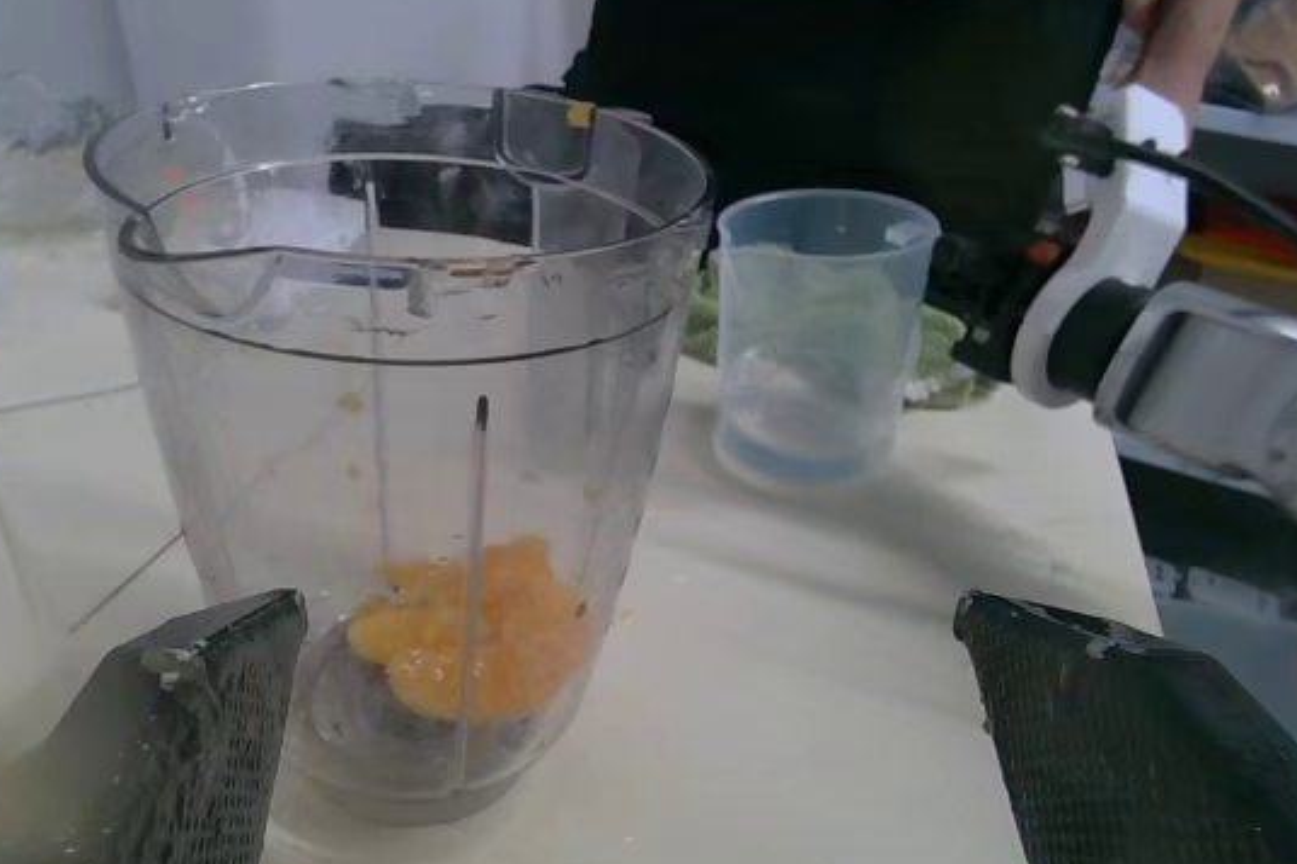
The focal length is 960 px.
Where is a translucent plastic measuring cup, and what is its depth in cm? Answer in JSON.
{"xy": [826, 267], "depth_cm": 37.1}
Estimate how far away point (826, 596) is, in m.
0.37
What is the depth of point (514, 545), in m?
0.21
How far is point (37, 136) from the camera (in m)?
0.61
